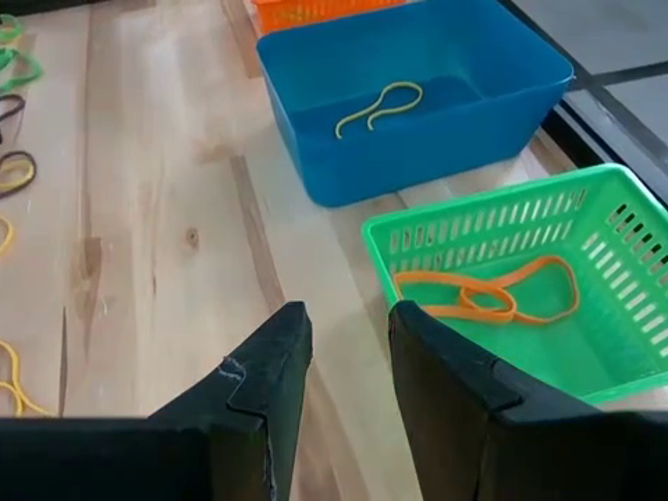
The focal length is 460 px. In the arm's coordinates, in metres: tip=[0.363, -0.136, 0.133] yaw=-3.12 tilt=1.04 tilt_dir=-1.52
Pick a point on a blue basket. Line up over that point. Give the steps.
Blue basket: at (426, 84)
Spot straight below the gripper: (349, 465)
Offset right in the picture ≈ 0.081 m
Offset up in the picture ≈ 0.295 m
Picture right, in the arm's axes = (cos(yaw), sin(yaw)) = (cos(-3.12), sin(-3.12)) = (-1.000, -0.022)
Picture up, in the arm's axes = (-sin(yaw), cos(yaw)) = (0.022, -1.000)
Move = offset right × picture right + offset up × picture up = 0.081 × (-1.000, -0.022) + 0.295 × (0.022, -1.000) = (-0.075, -0.297) m
New position = tip + move = (0.363, -0.136) + (-0.075, -0.297) = (0.288, -0.433) m
Length of the move = √((-0.075)² + (-0.297)²) = 0.306 m
Lined up before the move (within 0.02 m)? 0.306 ≥ 0.02, so no
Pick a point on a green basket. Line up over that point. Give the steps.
Green basket: at (649, 280)
Spot straight below the gripper: (349, 465)
Offset right in the picture ≈ 0.160 m
Offset up in the picture ≈ 0.080 m
Picture right, in the arm's axes = (cos(yaw), sin(yaw)) = (cos(-3.12), sin(-3.12)) = (-1.000, -0.022)
Picture up, in the arm's axes = (-sin(yaw), cos(yaw)) = (0.022, -1.000)
Move = offset right × picture right + offset up × picture up = 0.160 × (-1.000, -0.022) + 0.080 × (0.022, -1.000) = (-0.158, -0.084) m
New position = tip + move = (0.363, -0.136) + (-0.158, -0.084) = (0.205, -0.220) m
Length of the move = √((-0.158)² + (-0.084)²) = 0.179 m
Lined up before the move (within 0.02 m)? 0.179 ≥ 0.02, so no
